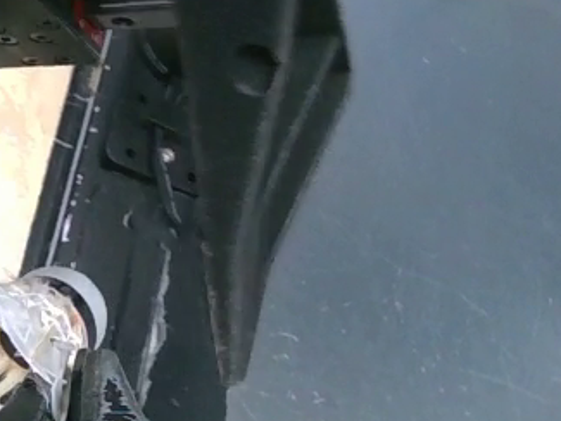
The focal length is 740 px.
The depth of the spot at 556,292 is 595 mm.
Along the depth axis, the spot at 554,318 lies beyond the spot at 247,276 by 423 mm.
The difference in camera distance, the spot at 145,66 minus the spot at 221,233, is 316 mm.
